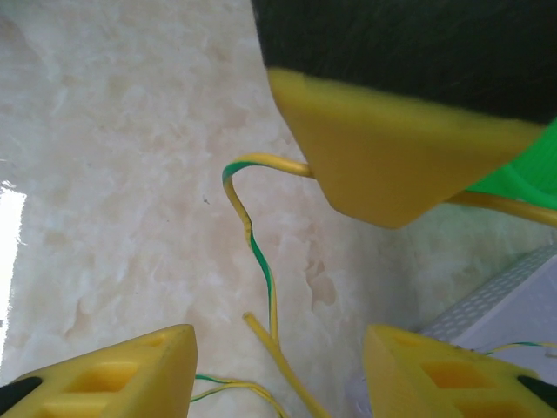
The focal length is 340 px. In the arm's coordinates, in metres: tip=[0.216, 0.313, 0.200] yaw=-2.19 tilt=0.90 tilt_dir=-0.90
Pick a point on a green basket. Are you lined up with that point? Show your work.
Green basket: pixel (538, 167)
Going straight down, the gripper lands at: (195, 351)
Offset right in the picture ≈ 0.374 m
Offset up in the picture ≈ 0.202 m
Picture right, in the arm's axes = (cos(yaw), sin(yaw)) = (cos(-2.19), sin(-2.19)) = (-0.580, -0.814)
Picture up, in the arm's axes = (-sin(yaw), cos(yaw)) = (0.814, -0.580)
Move = offset right × picture right + offset up × picture up = 0.374 × (-0.580, -0.814) + 0.202 × (0.814, -0.580) = (-0.052, -0.422) m
Target = tip + move = (0.216, 0.313) + (-0.052, -0.422) = (0.164, -0.109) m
Distance to move = √((-0.052)² + (-0.422)²) = 0.425 m
Lined up (within 0.02 m)? 0.425 ≥ 0.02, so no
